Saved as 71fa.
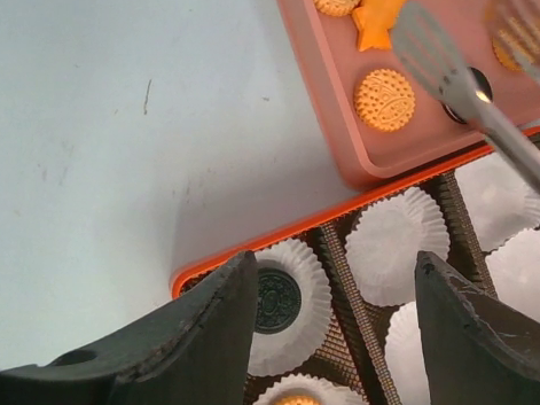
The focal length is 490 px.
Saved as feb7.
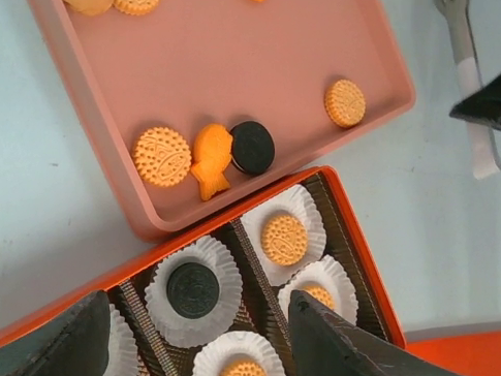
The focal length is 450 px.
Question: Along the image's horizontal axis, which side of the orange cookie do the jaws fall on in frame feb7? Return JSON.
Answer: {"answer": "right"}

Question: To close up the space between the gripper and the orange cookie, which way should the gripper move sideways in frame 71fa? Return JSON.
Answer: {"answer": "right"}

